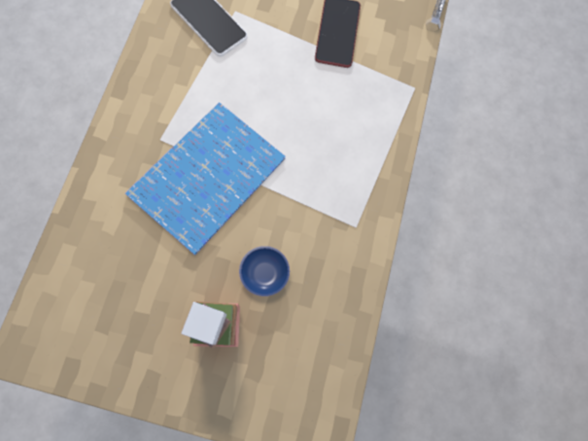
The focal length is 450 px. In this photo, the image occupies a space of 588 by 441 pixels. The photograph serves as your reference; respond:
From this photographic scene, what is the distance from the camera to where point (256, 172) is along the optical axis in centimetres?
76.1

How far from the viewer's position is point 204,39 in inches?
32.46

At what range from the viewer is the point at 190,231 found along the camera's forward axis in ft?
2.384

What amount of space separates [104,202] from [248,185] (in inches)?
9.37

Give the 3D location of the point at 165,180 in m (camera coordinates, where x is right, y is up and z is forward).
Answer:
(-0.213, 0.067, 0.747)

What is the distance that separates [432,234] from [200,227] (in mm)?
1009

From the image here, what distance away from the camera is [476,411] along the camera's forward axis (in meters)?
1.384

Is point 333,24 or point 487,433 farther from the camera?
point 487,433

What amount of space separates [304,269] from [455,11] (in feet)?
4.932

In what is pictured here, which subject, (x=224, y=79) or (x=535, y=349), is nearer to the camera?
(x=224, y=79)

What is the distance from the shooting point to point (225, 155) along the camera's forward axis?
2.512 feet

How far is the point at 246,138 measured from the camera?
0.777m

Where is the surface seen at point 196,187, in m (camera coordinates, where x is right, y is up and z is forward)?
(-0.161, 0.054, 0.747)

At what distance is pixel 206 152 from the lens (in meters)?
0.765

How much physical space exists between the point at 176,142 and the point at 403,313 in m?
0.972

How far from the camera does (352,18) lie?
33.80 inches

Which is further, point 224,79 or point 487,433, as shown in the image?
point 487,433
